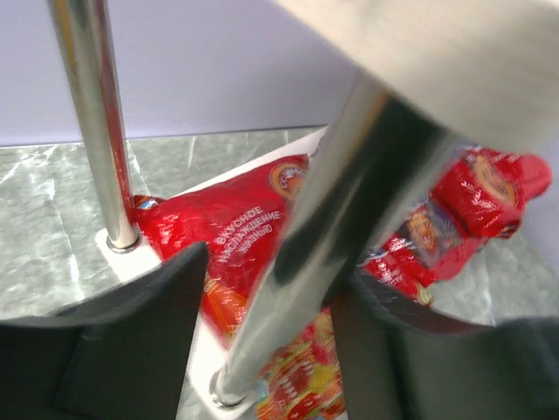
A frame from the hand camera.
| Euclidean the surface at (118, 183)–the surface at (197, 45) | 25cm. |
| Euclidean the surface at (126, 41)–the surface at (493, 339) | 44cm. |
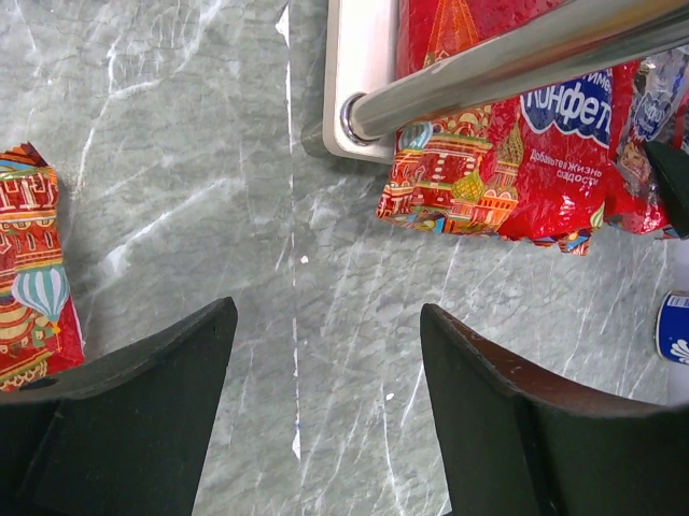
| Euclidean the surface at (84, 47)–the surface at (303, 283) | 19cm. |
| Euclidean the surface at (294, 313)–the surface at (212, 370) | 18cm. |
